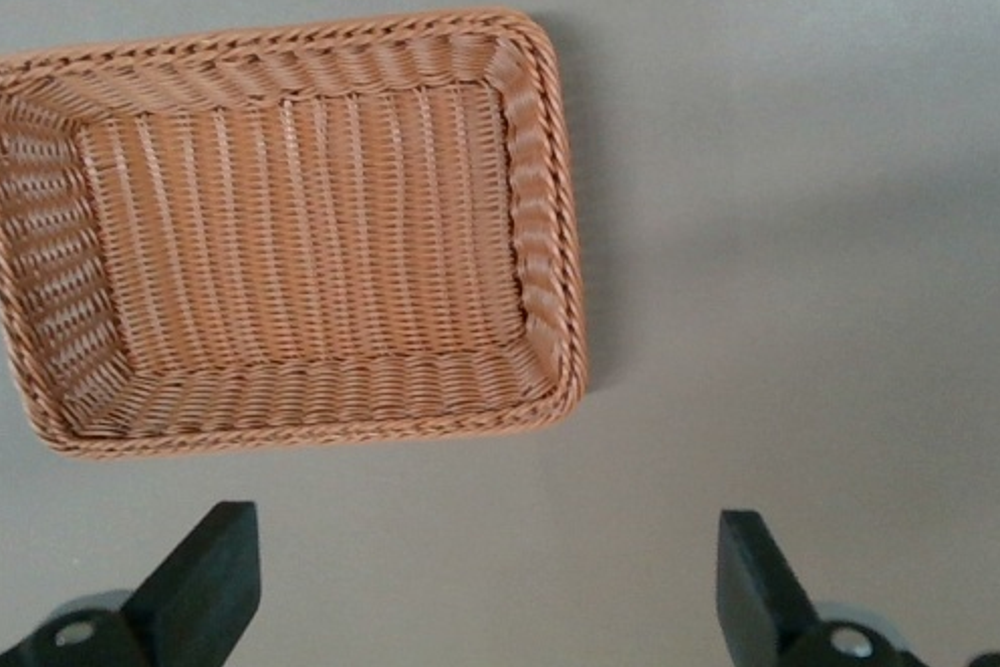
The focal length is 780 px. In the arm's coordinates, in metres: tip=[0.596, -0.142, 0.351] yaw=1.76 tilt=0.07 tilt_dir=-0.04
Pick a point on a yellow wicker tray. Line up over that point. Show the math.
Yellow wicker tray: at (287, 236)
Going straight down, the gripper lands at: (530, 275)
Error right in the image ≈ -0.159 m
Error up in the image ≈ 0.024 m
Image right, in the arm's axes = (cos(yaw), sin(yaw)) = (cos(1.76), sin(1.76)) = (-0.188, 0.982)
Image up, in the arm's axes = (-sin(yaw), cos(yaw)) = (-0.982, -0.188)
Move = error right × image right + error up × image up = -0.159 × (-0.188, 0.982) + 0.024 × (-0.982, -0.188) = (0.006, -0.161) m
New position = tip + move = (0.596, -0.142) + (0.006, -0.161) = (0.602, -0.303) m
Length of the move = √(0.006² + (-0.161)²) = 0.161 m
Lined up already (within 0.02 m)? 0.161 ≥ 0.02, so no
